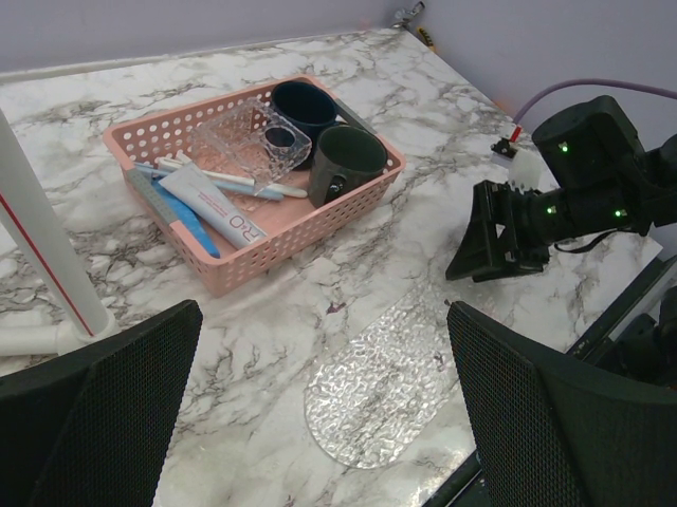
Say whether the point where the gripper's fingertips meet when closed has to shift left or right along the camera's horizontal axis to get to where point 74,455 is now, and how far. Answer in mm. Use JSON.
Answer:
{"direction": "left", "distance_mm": 46}

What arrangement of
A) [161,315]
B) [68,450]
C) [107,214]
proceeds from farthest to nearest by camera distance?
1. [107,214]
2. [161,315]
3. [68,450]

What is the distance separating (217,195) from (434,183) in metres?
0.34

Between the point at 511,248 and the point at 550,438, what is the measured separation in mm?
406

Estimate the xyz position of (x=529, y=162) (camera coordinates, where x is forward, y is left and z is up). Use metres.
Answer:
(0.475, -0.216, 0.111)

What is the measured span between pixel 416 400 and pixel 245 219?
10.91 inches

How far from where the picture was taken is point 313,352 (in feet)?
1.45

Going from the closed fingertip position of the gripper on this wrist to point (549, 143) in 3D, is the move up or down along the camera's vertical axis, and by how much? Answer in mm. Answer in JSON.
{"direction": "up", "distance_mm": 126}

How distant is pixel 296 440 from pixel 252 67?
60.3 cm

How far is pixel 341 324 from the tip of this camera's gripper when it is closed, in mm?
326

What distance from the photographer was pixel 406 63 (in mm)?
849

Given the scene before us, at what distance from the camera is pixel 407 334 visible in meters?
0.48

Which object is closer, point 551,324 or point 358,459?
point 358,459

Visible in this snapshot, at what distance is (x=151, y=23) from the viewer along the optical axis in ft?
2.08

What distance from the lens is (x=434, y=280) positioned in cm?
54.2

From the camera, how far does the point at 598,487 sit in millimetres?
66

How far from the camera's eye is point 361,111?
0.71m

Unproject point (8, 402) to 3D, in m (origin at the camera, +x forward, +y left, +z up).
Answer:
(0.065, 0.053, -0.023)

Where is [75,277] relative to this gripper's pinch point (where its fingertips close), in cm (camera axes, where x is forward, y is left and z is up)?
(13.5, 17.8, 0.6)

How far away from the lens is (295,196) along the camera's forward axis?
0.55 meters

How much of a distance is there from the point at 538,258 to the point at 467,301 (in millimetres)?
105

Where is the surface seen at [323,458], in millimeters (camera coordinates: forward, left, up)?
(386, 18, -188)

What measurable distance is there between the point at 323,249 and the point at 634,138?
34.2 centimetres

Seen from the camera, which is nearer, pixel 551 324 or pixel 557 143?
pixel 557 143

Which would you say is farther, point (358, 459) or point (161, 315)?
point (358, 459)

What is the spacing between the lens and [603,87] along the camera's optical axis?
712 millimetres

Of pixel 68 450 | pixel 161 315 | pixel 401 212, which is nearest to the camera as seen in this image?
pixel 68 450
